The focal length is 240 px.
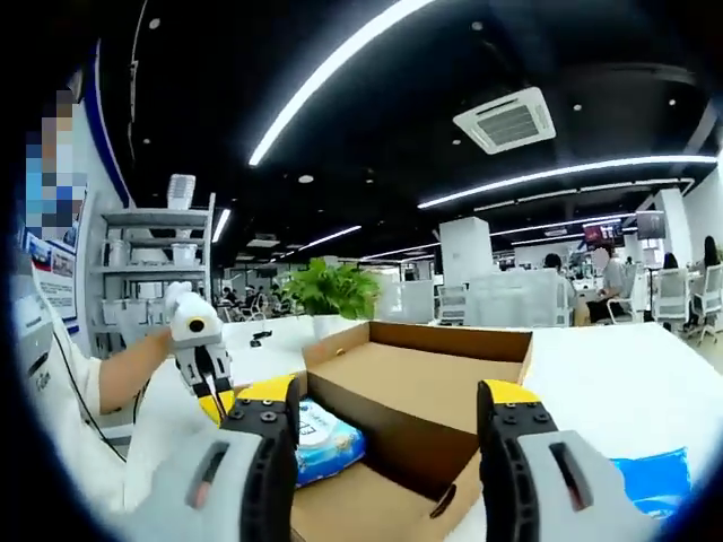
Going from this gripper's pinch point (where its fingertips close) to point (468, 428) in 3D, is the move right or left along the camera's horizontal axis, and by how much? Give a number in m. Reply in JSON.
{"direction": "right", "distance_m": 0.064}

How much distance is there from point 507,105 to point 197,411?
2722 millimetres

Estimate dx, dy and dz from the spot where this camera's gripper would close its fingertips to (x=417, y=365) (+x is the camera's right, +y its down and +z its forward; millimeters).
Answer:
(43, 70, 188)

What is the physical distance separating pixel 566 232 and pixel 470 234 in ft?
8.24

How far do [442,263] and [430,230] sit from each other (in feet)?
2.54

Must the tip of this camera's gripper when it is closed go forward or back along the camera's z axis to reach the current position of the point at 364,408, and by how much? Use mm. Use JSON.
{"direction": "forward", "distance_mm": 120}

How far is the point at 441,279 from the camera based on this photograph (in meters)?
5.15

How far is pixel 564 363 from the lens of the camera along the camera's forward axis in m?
0.41

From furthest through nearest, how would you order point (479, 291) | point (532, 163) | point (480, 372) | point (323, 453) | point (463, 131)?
point (532, 163), point (463, 131), point (479, 291), point (480, 372), point (323, 453)

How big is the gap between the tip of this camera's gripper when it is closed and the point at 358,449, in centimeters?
17.7

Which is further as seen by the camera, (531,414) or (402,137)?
(402,137)

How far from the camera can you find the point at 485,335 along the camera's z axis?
298 mm

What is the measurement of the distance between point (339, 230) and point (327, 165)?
229.0 centimetres

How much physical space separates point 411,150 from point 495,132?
113.8cm

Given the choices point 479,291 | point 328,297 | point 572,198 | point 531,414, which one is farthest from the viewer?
point 572,198

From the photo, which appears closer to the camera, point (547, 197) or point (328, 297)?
point (328, 297)

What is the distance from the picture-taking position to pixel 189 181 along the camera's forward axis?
1.82 metres

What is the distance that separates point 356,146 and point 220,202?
2699 millimetres

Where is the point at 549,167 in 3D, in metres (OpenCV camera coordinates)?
(2.691, -1.712, 2.753)

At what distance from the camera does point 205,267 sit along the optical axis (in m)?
1.91

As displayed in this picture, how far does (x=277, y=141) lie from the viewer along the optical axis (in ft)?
7.75

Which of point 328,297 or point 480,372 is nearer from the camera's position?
point 480,372

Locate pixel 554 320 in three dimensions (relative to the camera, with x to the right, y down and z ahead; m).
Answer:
(0.741, 0.186, 0.798)

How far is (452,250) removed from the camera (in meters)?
5.16

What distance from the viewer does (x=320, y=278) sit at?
2.640 feet

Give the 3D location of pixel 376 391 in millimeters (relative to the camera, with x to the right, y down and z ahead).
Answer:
(-2, 137, 260)

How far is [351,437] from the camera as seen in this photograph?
22.5 centimetres
